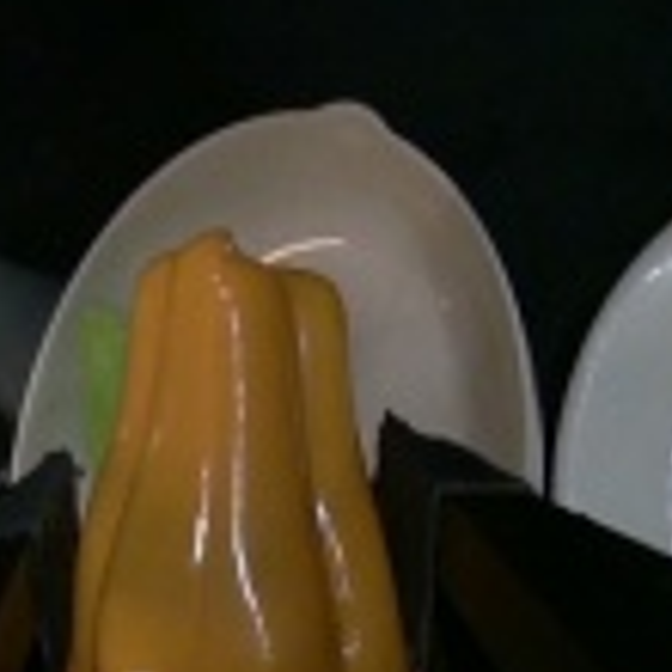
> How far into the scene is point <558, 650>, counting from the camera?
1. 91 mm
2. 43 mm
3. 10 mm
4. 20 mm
1
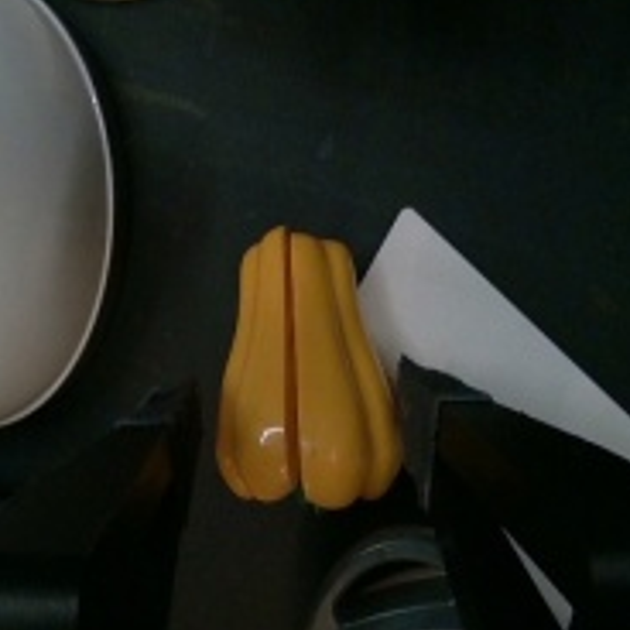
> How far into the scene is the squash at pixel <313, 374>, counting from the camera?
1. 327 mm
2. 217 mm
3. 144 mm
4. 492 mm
3
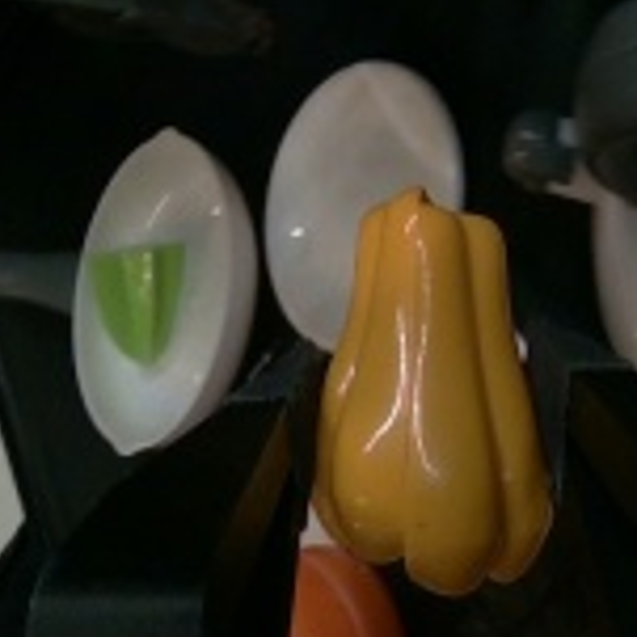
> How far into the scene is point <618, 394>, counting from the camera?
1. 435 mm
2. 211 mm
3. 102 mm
3
